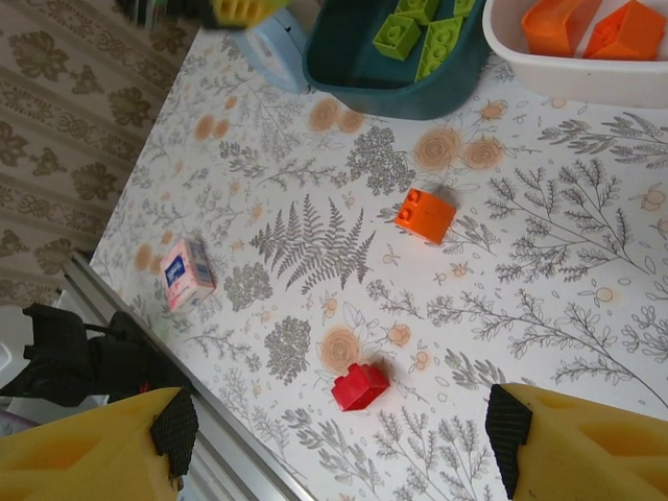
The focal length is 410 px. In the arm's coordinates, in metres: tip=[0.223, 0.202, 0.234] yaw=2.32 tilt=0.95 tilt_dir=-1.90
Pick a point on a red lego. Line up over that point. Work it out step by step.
Red lego: at (362, 385)
Spot straight below the gripper: (525, 400)
Error right in the picture ≈ -0.106 m
Error up in the picture ≈ 0.012 m
Picture right, in the arm's axes = (cos(yaw), sin(yaw)) = (cos(2.32), sin(2.32)) = (-0.681, 0.732)
Picture up, in the arm's axes = (-sin(yaw), cos(yaw)) = (-0.732, -0.681)
Move = error right × picture right + error up × picture up = -0.106 × (-0.681, 0.732) + 0.012 × (-0.732, -0.681) = (0.063, -0.086) m
Goal = tip + move = (0.223, 0.202) + (0.063, -0.086) = (0.286, 0.116) m
Distance to move = √(0.063² + (-0.086)²) = 0.107 m
Already lined up (within 0.02 m)? 0.107 ≥ 0.02, so no
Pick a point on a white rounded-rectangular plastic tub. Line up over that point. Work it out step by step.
White rounded-rectangular plastic tub: at (637, 84)
Spot straight below the gripper: (525, 400)
Error right in the picture ≈ 0.100 m
Error up in the picture ≈ 0.176 m
Picture right, in the arm's axes = (cos(yaw), sin(yaw)) = (cos(2.32), sin(2.32)) = (-0.681, 0.732)
Picture up, in the arm's axes = (-sin(yaw), cos(yaw)) = (-0.732, -0.681)
Move = error right × picture right + error up × picture up = 0.100 × (-0.681, 0.732) + 0.176 × (-0.732, -0.681) = (-0.197, -0.047) m
Goal = tip + move = (0.223, 0.202) + (-0.197, -0.047) = (0.026, 0.155) m
Distance to move = √((-0.197)² + (-0.047)²) = 0.203 m
Already lined up (within 0.02 m)? 0.203 ≥ 0.02, so no
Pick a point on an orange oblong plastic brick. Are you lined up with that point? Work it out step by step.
Orange oblong plastic brick: at (555, 25)
Spot straight below the gripper: (525, 400)
Error right in the picture ≈ 0.069 m
Error up in the picture ≈ 0.250 m
Picture right, in the arm's axes = (cos(yaw), sin(yaw)) = (cos(2.32), sin(2.32)) = (-0.681, 0.732)
Picture up, in the arm's axes = (-sin(yaw), cos(yaw)) = (-0.732, -0.681)
Move = error right × picture right + error up × picture up = 0.069 × (-0.681, 0.732) + 0.250 × (-0.732, -0.681) = (-0.230, -0.120) m
Goal = tip + move = (0.223, 0.202) + (-0.230, -0.120) = (-0.007, 0.082) m
Distance to move = √((-0.230)² + (-0.120)²) = 0.259 m
Lined up (within 0.02 m)? 0.259 ≥ 0.02, so no
